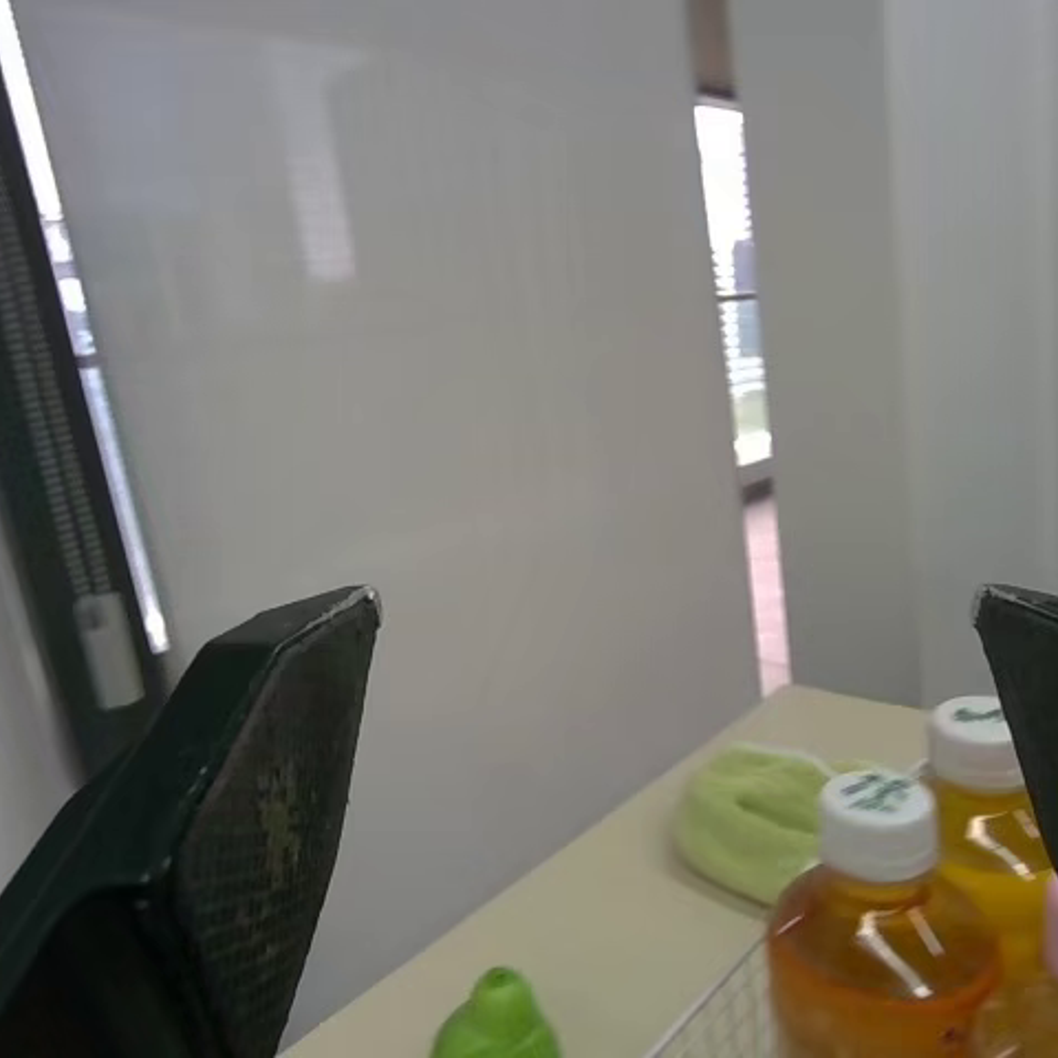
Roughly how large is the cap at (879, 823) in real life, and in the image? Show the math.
Physical span ≈ 3.0 cm
Edge pixels: (879, 768), (879, 882)
Span in pixels = 882 - 768 = 114 px
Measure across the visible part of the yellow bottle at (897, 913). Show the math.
Physical span ≈ 5.2 cm
Edge pixels: (772, 913), (979, 913)
Span in pixels = 979 - 772 = 207 px
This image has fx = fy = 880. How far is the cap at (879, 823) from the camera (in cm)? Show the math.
Distance from the camera = focal length * physical span / span in pixels = 880 * 3.0 / 114 = 23.2 cm
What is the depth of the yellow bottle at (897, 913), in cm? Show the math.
Distance from the camera = focal length * physical span / span in pixels = 880 * 5.2 / 207 = 22.1 cm
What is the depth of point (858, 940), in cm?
21.2
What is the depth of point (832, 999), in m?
0.212
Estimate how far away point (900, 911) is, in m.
0.212
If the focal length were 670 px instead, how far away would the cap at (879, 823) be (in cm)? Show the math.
Distance from the camera = focal length * physical span / span in pixels = 670 * 3.0 / 114 = 17.6 cm
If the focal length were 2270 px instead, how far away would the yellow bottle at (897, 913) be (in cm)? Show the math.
Distance from the camera = focal length * physical span / span in pixels = 2270 * 5.2 / 207 = 57.0 cm
